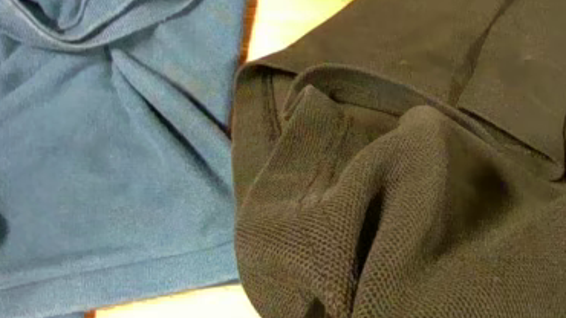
Which sits further from the lens, pixel (383, 98) or pixel (207, 83)?
=> Pixel (207, 83)
Any idea how far pixel (207, 121) is from pixel (139, 42), in mm?
=> Approximately 59 mm
Could you work out the distance between pixel (383, 98) and pixel (66, 204), in mm?
=> Approximately 178 mm
What is the true 3D distance from pixel (565, 57) to pixel (207, 83), in mm?
=> Approximately 186 mm
Estimate how far from the lens pixel (139, 42) is. [mm]
=> Approximately 279 mm
For this image, is the camera closer to pixel (66, 204) or not, when compared with pixel (565, 57)? Return a boolean.
=> False
